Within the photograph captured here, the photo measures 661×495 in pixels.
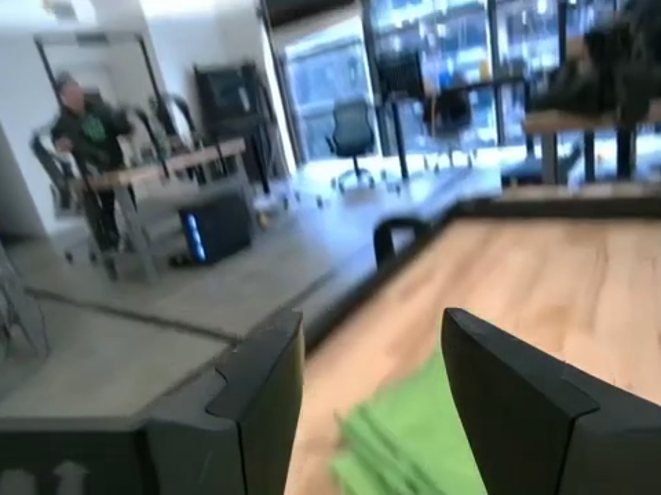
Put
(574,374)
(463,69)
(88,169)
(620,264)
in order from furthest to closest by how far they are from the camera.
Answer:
(463,69)
(88,169)
(620,264)
(574,374)

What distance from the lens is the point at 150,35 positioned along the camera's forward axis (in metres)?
4.54

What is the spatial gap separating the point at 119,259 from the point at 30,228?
2.10m

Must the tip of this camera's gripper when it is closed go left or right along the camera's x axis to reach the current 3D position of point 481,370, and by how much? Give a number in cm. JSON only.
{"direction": "right", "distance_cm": 1.8}

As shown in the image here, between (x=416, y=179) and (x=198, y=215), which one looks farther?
(x=416, y=179)

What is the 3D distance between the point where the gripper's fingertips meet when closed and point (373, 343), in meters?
0.37

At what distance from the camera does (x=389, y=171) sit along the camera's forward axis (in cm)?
522.4

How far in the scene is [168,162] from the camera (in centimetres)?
316.7

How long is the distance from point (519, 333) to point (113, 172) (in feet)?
10.29

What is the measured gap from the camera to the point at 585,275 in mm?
526

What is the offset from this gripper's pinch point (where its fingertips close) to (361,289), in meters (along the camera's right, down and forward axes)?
(0.030, 0.034, 0.468)

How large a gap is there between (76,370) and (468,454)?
246.7 centimetres

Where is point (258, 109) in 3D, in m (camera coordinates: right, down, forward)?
(-0.730, -1.395, 4.502)

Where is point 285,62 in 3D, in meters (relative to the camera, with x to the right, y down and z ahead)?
(-0.536, -2.210, 5.325)

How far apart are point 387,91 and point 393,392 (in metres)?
4.52

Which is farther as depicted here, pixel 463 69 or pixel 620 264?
pixel 463 69

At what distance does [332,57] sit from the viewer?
512.6 centimetres

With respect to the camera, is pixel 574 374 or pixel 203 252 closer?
pixel 574 374

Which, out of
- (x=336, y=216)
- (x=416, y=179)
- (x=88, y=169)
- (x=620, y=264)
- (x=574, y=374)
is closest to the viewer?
(x=574, y=374)

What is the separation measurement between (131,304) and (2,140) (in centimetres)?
294.6

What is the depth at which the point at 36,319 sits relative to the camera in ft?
8.40

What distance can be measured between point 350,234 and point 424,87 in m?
1.87

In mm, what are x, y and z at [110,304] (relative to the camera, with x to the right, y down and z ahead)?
(-1512, 393, 3045)

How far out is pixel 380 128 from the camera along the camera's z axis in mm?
4980

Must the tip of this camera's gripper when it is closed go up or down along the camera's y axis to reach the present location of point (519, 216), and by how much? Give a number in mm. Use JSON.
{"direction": "up", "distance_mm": 73}

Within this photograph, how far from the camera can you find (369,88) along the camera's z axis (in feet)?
16.55

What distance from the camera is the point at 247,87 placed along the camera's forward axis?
440.2 centimetres
